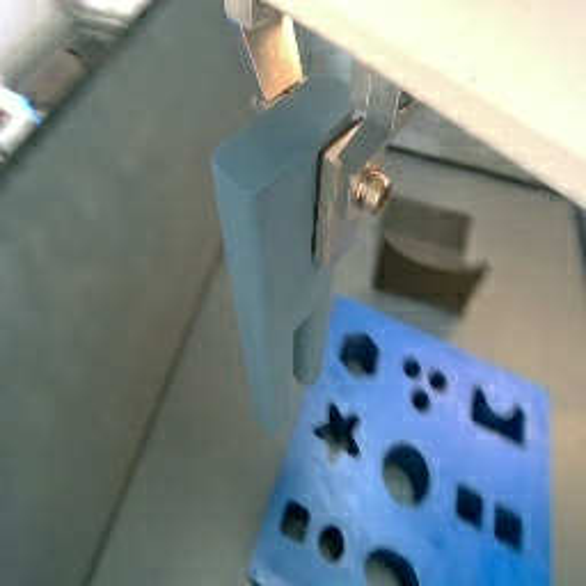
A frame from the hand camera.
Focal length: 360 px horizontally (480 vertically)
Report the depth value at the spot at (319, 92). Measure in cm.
About 13.2 cm

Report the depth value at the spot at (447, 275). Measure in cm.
About 42.3 cm

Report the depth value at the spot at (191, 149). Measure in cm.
About 48.1 cm

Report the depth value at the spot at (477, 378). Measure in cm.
About 36.4 cm

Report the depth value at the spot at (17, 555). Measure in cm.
About 28.8 cm

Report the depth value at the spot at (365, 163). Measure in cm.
About 11.8 cm

